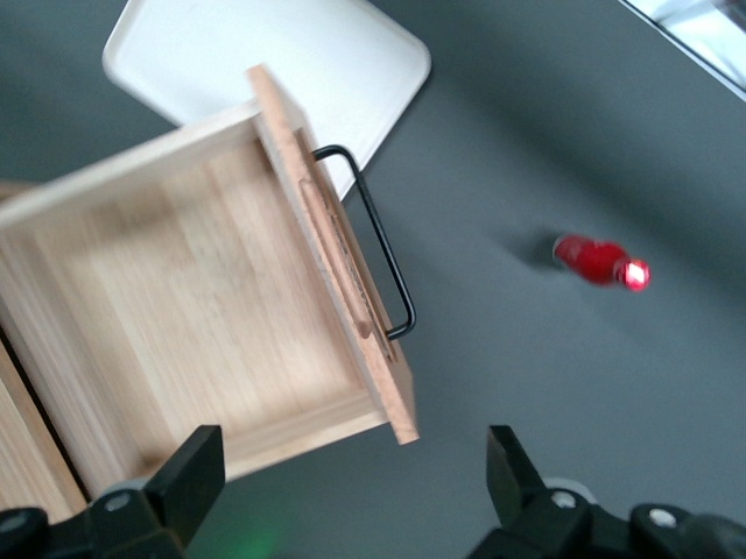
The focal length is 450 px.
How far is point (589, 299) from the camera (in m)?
0.627
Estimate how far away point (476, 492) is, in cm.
68.6
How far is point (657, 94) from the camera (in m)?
0.578
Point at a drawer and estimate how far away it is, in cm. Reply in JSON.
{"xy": [199, 315], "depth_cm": 44.8}
